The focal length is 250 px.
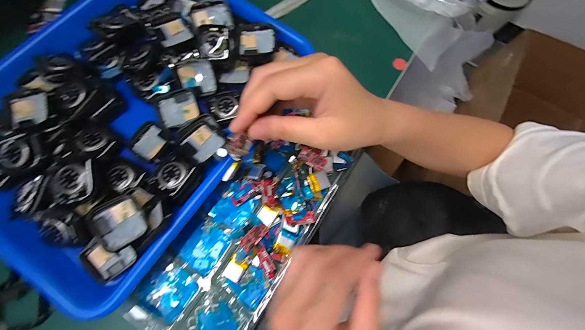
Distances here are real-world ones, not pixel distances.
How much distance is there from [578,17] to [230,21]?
1223mm

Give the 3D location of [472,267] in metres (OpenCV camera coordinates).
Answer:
(0.165, 0.094, 0.231)

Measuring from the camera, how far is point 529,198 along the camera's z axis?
0.236 meters

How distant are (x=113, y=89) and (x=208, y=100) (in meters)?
0.095

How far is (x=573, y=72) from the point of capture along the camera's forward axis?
0.651 meters

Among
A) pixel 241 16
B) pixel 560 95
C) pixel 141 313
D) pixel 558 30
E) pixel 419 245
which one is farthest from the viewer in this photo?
pixel 558 30

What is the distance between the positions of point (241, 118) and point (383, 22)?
0.266m

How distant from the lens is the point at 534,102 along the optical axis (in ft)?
2.482

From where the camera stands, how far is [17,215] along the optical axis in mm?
225

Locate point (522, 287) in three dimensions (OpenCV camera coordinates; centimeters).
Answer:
(16.2, 8.6, 17.8)

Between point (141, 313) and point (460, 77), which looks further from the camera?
point (460, 77)

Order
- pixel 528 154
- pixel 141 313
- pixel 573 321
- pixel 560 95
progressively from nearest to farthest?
1. pixel 573 321
2. pixel 141 313
3. pixel 528 154
4. pixel 560 95

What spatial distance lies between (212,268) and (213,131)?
0.437ft

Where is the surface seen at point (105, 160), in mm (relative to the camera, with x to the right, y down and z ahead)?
(-176, -4, 236)

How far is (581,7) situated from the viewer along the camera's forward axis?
2.668 ft

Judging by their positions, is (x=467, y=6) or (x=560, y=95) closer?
(x=467, y=6)

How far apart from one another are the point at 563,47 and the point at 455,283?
2.524 ft

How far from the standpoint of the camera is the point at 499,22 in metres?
1.004

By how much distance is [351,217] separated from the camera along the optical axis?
16.25 inches

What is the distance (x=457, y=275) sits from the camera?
0.790ft

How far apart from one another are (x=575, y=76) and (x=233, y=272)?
95.8 centimetres

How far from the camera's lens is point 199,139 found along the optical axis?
0.822ft

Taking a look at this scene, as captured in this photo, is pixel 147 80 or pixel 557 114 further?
pixel 557 114
